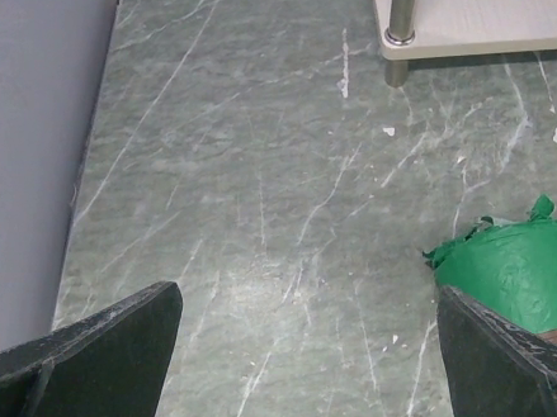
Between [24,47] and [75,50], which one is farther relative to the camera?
[75,50]

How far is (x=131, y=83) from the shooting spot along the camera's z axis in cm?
59.5

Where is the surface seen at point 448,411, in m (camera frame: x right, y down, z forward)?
(0.141, 0.168, 0.391)

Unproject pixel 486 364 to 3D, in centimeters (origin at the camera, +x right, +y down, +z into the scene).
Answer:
(4.6, 3.5, 10.5)

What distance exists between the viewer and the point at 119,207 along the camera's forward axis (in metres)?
0.519

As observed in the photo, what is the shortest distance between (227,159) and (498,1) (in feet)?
1.075

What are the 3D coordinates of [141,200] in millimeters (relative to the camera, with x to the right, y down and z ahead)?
(-137, -7, 519)

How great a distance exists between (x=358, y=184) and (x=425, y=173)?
70 mm

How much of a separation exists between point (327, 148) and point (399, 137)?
0.076 m

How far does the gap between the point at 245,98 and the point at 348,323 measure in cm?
27.9

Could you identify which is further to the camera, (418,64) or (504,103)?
(418,64)

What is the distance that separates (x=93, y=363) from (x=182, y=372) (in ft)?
1.155

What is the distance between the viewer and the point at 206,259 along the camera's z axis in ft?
1.577

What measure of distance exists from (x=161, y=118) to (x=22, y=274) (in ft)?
0.703

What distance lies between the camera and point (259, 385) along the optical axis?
420mm

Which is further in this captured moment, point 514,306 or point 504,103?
point 504,103

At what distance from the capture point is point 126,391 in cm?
11.7

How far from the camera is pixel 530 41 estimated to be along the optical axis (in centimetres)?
48.4

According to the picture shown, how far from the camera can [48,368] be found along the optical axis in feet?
0.292

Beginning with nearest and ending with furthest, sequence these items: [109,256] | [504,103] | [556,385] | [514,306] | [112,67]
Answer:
[556,385]
[514,306]
[109,256]
[504,103]
[112,67]

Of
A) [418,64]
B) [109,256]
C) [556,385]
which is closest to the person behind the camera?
[556,385]

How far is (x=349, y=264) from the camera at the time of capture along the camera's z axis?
461 mm

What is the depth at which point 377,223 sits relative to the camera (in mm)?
477
